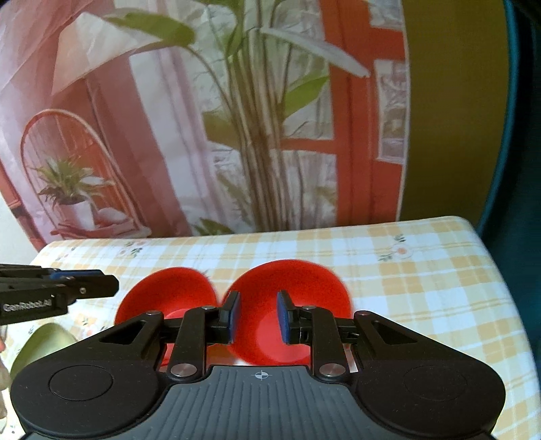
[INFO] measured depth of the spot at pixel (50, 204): 558 mm
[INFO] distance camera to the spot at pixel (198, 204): 470 mm
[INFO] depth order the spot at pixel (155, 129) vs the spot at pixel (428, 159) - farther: The spot at pixel (155, 129)
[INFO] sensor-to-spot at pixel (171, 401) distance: 44 mm
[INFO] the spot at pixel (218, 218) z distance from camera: 485 mm
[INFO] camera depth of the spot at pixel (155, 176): 445 mm
